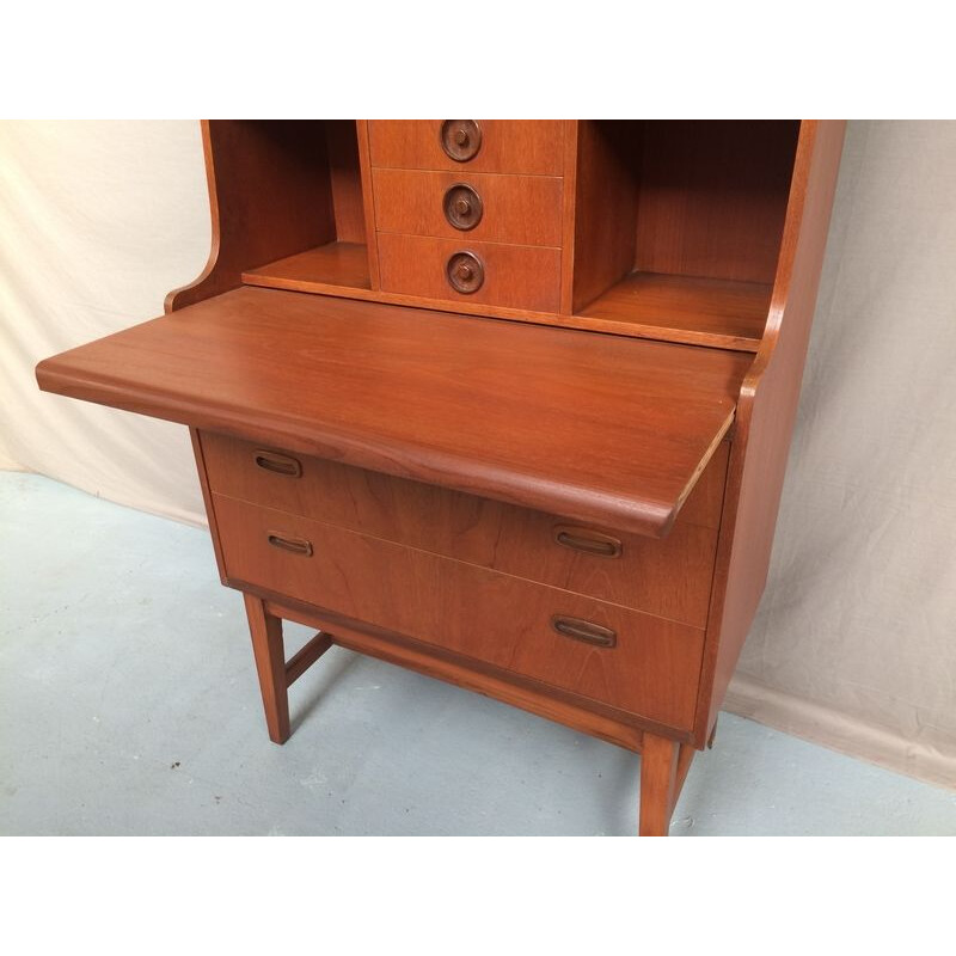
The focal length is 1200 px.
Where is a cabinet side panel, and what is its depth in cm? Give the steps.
Position in the image: (766, 417)
Opposite edges: (699, 742), (828, 121)
Size in the image = √((828 - 699)² + (742 - 121)²) = 634 px
Physical size ≈ 82.8 cm
Depth = focal length · physical size / size in the image = 1200 · 82.8 / 634 = 156.7 cm
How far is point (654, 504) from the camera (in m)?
1.249
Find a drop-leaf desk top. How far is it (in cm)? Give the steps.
Position in the image: (429, 398)
Opposite edges: (47, 360), (721, 436)
Size in the image = √((721 - 47)² + (436 - 360)²) = 678 px
Physical size ≈ 84.8 cm
Depth = focal length · physical size / size in the image = 1200 · 84.8 / 678 = 150.1 cm
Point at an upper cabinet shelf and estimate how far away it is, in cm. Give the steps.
Position in the image: (512, 220)
Opposite edges: (215, 206), (779, 234)
Size in the image = √((779 - 215)² + (234 - 206)²) = 565 px
Physical size ≈ 82.7 cm
Depth = focal length · physical size / size in the image = 1200 · 82.7 / 565 = 175.6 cm
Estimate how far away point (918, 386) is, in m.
1.863
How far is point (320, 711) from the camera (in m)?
2.292
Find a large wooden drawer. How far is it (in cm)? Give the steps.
Position in the image: (488, 528)
Opposite edges: (204, 464), (710, 571)
Size in the image = √((710 - 204)² + (571 - 464)²) = 517 px
Physical size ≈ 69.5 cm
Depth = focal length · physical size / size in the image = 1200 · 69.5 / 517 = 161.3 cm
